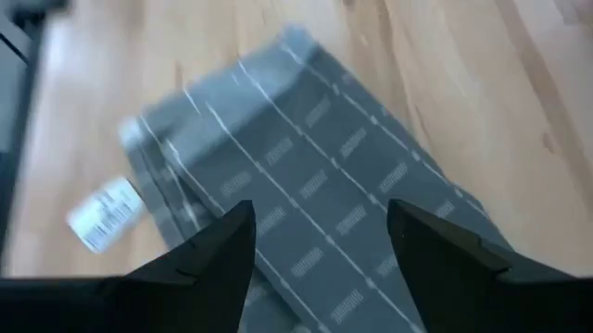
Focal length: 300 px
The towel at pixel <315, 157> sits 17.9 cm from the camera.
